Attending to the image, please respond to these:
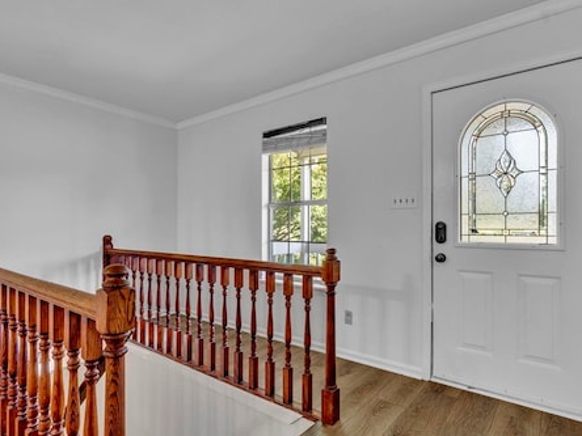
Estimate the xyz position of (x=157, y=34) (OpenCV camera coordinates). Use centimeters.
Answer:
(-89, -124, 262)

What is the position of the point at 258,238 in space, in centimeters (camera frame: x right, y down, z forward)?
(-31, 21, 376)

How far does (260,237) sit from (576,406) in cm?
276

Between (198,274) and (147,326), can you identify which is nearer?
(198,274)

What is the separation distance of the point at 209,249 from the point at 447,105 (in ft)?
9.57

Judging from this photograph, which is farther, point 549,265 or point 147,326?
point 147,326

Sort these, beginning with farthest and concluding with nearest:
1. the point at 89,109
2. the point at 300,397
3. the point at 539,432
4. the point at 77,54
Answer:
the point at 89,109
the point at 77,54
the point at 300,397
the point at 539,432

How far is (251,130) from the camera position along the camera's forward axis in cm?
386

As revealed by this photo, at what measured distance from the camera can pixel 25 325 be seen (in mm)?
1556

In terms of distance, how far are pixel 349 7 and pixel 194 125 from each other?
2708 millimetres

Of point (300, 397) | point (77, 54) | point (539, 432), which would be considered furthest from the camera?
point (77, 54)

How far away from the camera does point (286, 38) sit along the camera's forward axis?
259 centimetres

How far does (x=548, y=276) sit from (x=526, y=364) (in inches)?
21.7

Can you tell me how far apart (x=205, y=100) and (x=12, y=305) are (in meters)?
2.73

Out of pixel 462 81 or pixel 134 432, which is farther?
pixel 134 432

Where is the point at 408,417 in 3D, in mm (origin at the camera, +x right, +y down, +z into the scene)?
(672, 1134, 2035)

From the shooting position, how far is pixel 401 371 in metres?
2.61

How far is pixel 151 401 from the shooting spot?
3.06 metres

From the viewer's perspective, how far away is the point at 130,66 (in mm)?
3128

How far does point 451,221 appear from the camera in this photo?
2.42 m

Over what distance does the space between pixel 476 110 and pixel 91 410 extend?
2.49 meters

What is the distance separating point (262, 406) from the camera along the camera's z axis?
2305 mm

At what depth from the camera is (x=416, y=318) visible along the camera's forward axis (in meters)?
2.57
